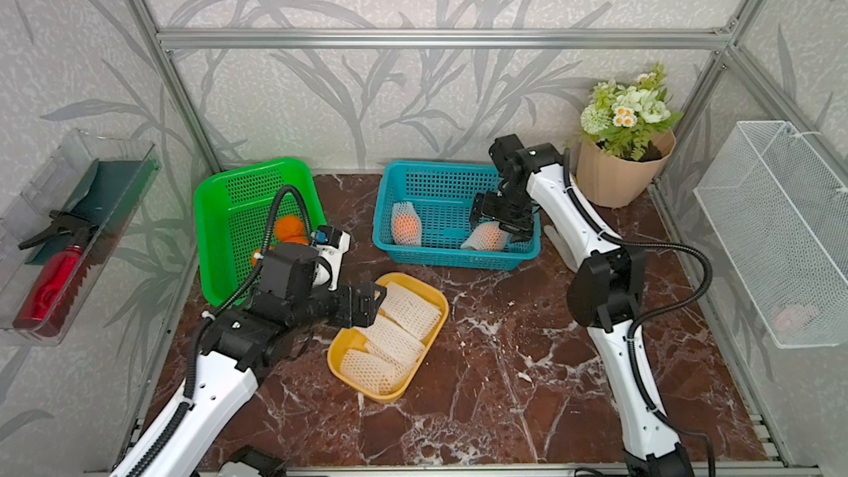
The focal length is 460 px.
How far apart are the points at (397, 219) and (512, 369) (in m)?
0.399
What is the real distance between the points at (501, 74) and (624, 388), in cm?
69.7
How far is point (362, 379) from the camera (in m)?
0.835
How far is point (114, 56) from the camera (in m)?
0.864
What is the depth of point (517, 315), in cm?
97.1
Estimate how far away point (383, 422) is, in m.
0.837
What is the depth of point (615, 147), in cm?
97.2
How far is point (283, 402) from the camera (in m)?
0.858
